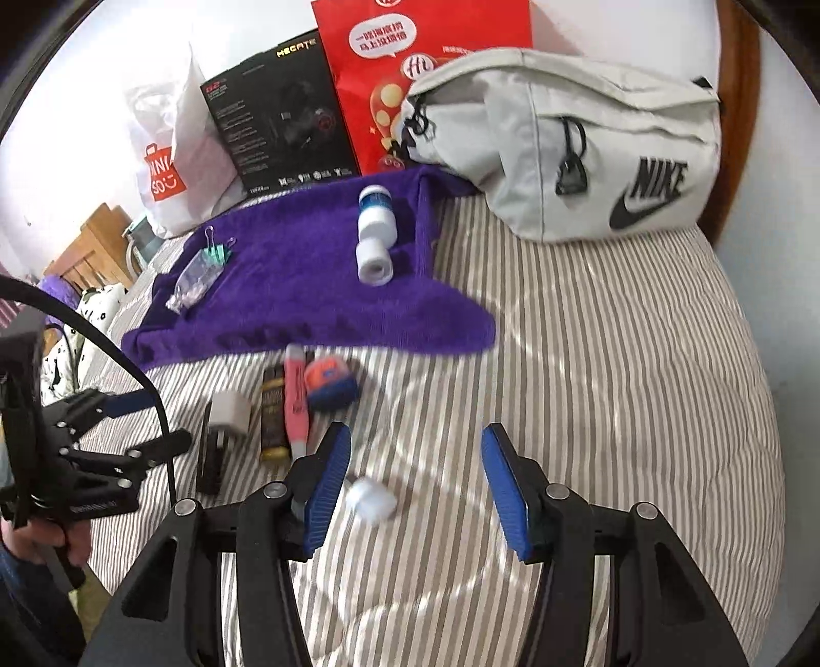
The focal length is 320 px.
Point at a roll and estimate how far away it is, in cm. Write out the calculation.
Position in the image: (374, 262)
Edge pixels: (357, 264), (390, 260)
Size in the image = √((390 − 357)² + (264 − 260)²) = 33 px
Actual size ≈ 2.7 cm
Depth = focal length × actual size / size in the image = 320 × 2.7 / 33 = 26.2 cm
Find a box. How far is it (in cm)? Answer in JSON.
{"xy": [287, 123], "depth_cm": 32.3}
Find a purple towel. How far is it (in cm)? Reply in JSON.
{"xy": [308, 288], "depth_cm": 27.9}
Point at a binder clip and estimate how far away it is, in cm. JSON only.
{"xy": [218, 252], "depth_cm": 32.8}
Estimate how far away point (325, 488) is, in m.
0.080
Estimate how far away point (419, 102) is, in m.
0.229
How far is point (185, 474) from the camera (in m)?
0.196
